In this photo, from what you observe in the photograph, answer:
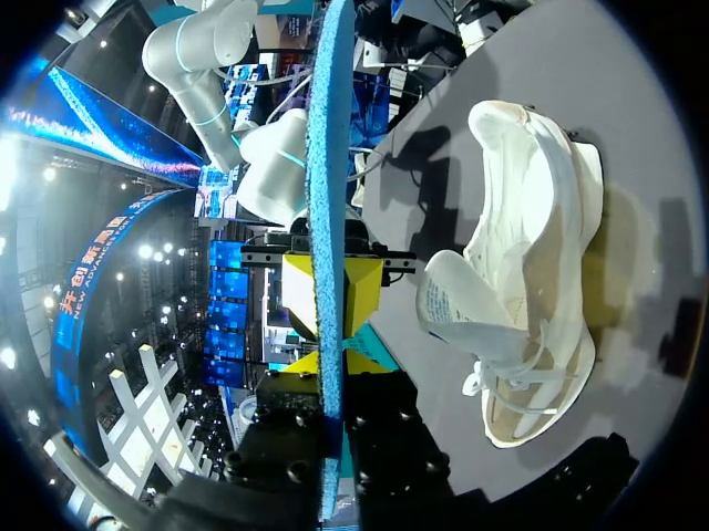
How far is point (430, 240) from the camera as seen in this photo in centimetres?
40.5

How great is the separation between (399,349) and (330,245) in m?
0.49

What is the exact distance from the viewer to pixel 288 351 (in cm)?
624.3

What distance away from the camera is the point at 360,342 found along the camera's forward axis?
0.58 metres

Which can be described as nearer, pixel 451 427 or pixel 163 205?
pixel 451 427

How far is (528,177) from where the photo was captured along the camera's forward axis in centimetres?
12.3

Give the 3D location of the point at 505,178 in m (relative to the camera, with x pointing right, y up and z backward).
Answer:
(0.126, 0.068, -0.144)

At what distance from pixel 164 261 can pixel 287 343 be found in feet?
13.33

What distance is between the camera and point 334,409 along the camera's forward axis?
2.63 inches

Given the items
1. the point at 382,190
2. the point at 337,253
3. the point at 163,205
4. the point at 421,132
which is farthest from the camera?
the point at 163,205

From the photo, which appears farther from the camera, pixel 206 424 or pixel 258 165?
pixel 206 424

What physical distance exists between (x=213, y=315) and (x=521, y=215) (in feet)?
23.35

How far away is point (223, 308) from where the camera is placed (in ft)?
19.43

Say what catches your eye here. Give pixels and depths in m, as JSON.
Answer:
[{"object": "shoe", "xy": [532, 278], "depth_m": 0.091}]

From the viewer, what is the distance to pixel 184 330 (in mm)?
5589

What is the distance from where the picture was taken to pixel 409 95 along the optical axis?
204.3cm

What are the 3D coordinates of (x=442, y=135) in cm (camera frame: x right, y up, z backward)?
(17.6, 23.6, -35.6)

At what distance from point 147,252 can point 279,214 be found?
225.40 inches
